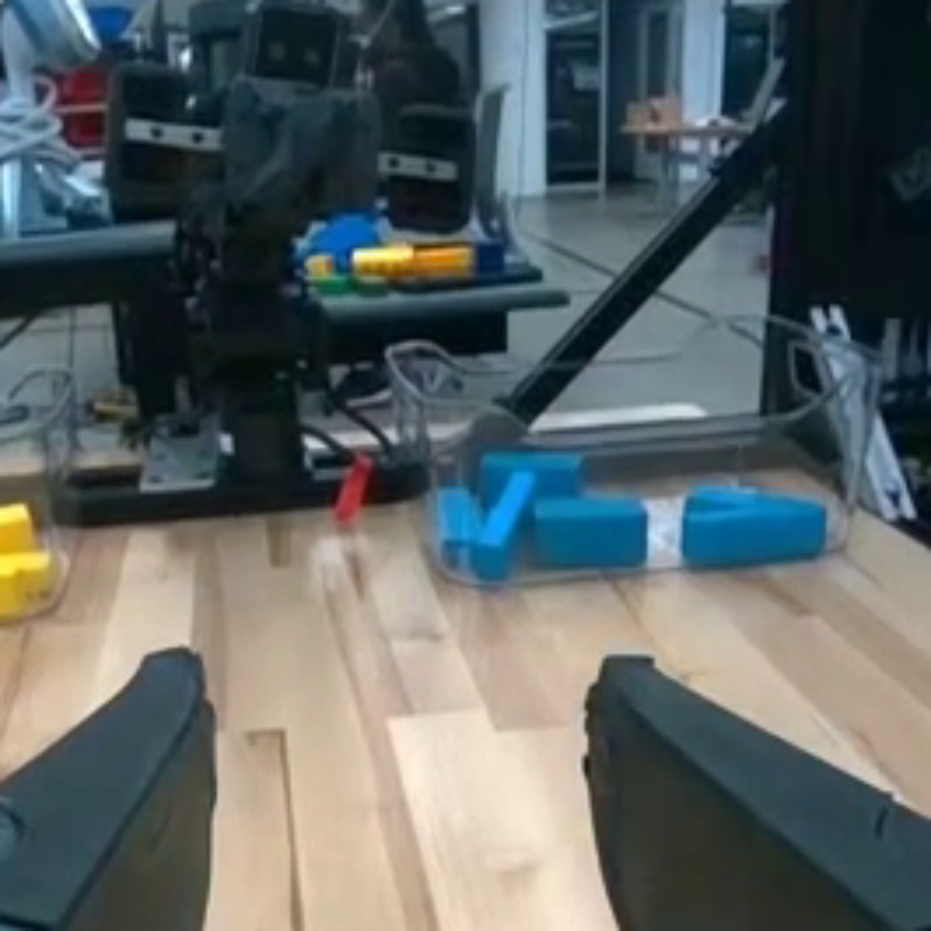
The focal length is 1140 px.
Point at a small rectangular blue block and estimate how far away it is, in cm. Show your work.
Position in the image: (768, 530)
Edges: (685, 538), (824, 523)
Span in pixels = sqrt((824 - 685)**2 + (538 - 523)**2) = 140 px
Real span ~ 7.8 cm
Depth = focal length * real span / span in pixels = 1140 * 7.8 / 140 = 63.5 cm
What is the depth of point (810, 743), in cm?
44.7
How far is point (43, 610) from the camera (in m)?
0.623
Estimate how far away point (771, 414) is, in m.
0.762
